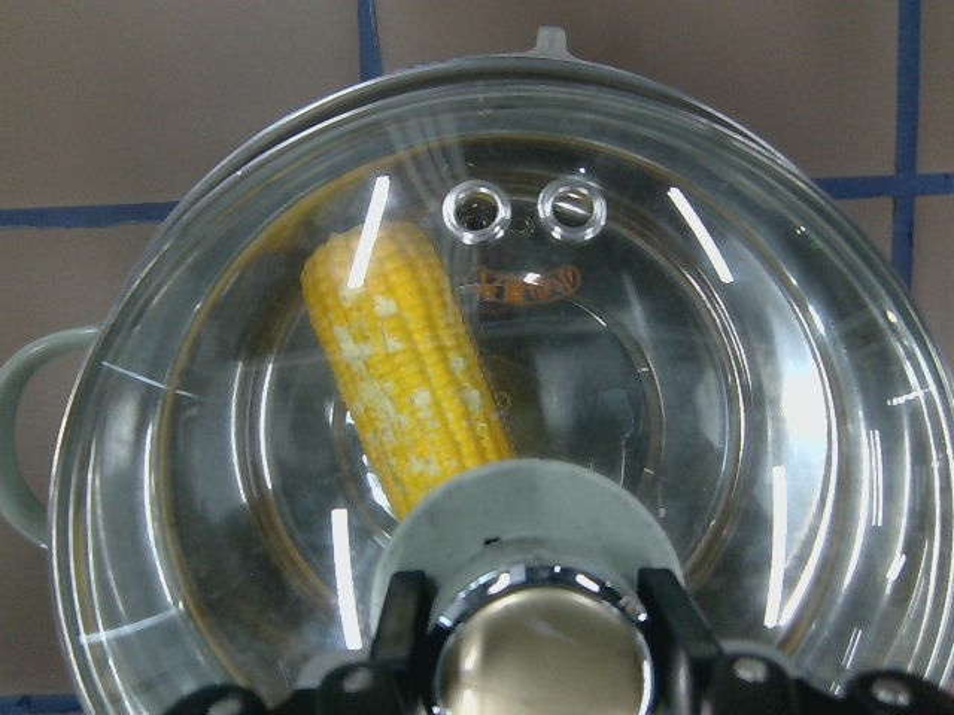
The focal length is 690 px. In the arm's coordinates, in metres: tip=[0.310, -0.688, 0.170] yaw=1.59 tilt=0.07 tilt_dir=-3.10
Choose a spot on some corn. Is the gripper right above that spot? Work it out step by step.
Corn: at (392, 334)
Where the gripper would land: (531, 606)
Error right in the image ~ -0.039 m
Error up in the image ~ 0.064 m
Image right, in the arm's axes = (cos(yaw), sin(yaw)) = (cos(1.59), sin(1.59)) = (-0.019, 1.000)
Image up, in the arm's axes = (-sin(yaw), cos(yaw)) = (-1.000, -0.019)
Move = error right * image right + error up * image up = -0.039 * (-0.019, 1.000) + 0.064 * (-1.000, -0.019) = (-0.063, -0.040) m
Goal = tip + move = (0.310, -0.688) + (-0.063, -0.040) = (0.247, -0.728) m
Distance to move = sqrt((-0.063)**2 + (-0.040)**2) = 0.075 m
Lined up (within 0.02 m)? 0.075 >= 0.02, so no
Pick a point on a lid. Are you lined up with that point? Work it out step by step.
Lid: at (564, 267)
Where the gripper would land: (531, 606)
Error right in the image ~ 0.021 m
Error up in the image ~ 0.087 m
Image right, in the arm's axes = (cos(yaw), sin(yaw)) = (cos(1.59), sin(1.59)) = (-0.019, 1.000)
Image up, in the arm's axes = (-sin(yaw), cos(yaw)) = (-1.000, -0.019)
Move = error right * image right + error up * image up = 0.021 * (-0.019, 1.000) + 0.087 * (-1.000, -0.019) = (-0.087, 0.019) m
Goal = tip + move = (0.310, -0.688) + (-0.087, 0.019) = (0.223, -0.669) m
Distance to move = sqrt((-0.087)**2 + 0.019**2) = 0.089 m
Lined up (within 0.02 m)? 0.089 >= 0.02, so no
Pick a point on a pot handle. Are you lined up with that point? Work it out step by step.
Pot handle: at (21, 507)
Where the gripper would land: (531, 606)
Error right in the image ~ -0.148 m
Error up in the image ~ 0.015 m
Image right, in the arm's axes = (cos(yaw), sin(yaw)) = (cos(1.59), sin(1.59)) = (-0.019, 1.000)
Image up, in the arm's axes = (-sin(yaw), cos(yaw)) = (-1.000, -0.019)
Move = error right * image right + error up * image up = -0.148 * (-0.019, 1.000) + 0.015 * (-1.000, -0.019) = (-0.012, -0.148) m
Goal = tip + move = (0.310, -0.688) + (-0.012, -0.148) = (0.298, -0.836) m
Distance to move = sqrt((-0.012)**2 + (-0.148)**2) = 0.148 m
Lined up (within 0.02 m)? 0.148 >= 0.02, so no
